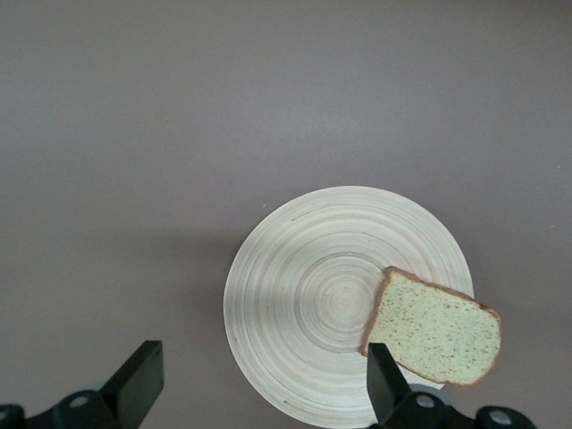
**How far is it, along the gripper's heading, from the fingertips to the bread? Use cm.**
23.0 cm

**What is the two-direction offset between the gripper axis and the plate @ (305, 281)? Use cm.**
right 3.0 cm, down 4.1 cm

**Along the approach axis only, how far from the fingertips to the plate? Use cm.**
27.0 cm

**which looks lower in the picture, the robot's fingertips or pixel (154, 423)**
pixel (154, 423)

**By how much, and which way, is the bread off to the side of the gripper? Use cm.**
right 18.6 cm

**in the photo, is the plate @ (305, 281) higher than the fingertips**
yes

